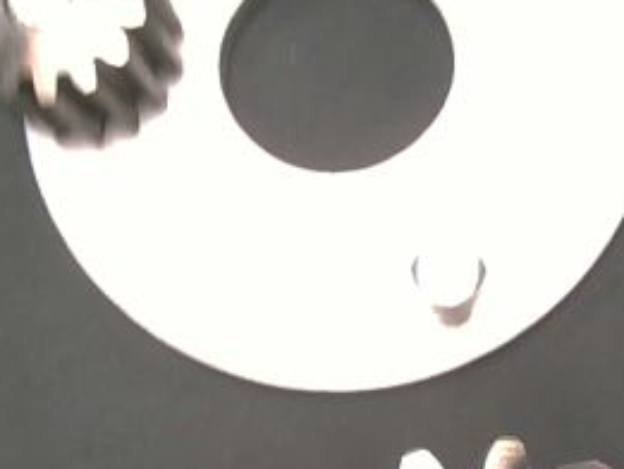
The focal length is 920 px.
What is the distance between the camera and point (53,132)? 21.2 cm
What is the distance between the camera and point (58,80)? 19.1 cm
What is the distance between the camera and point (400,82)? 21.5 cm
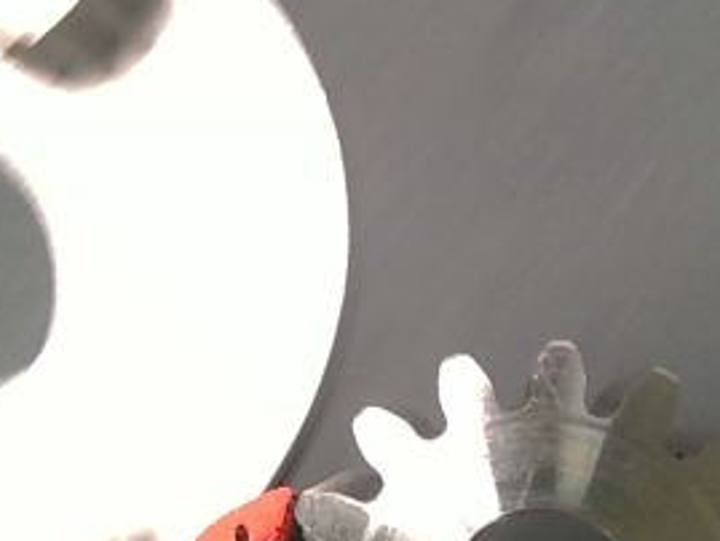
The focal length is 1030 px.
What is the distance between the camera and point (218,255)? 18.3 cm
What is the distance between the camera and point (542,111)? 18.4 cm
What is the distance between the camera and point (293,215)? 18.2 cm
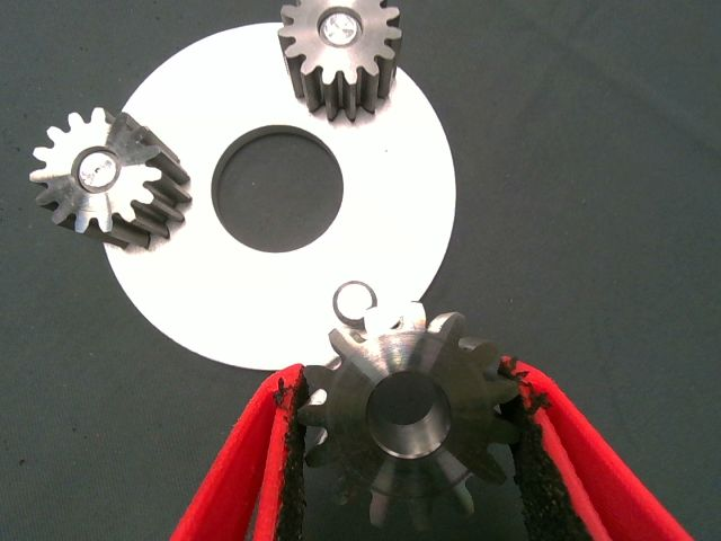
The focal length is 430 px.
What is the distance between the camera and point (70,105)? 18.3 cm
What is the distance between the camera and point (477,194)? 18.5 cm
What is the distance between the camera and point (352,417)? 7.8 cm
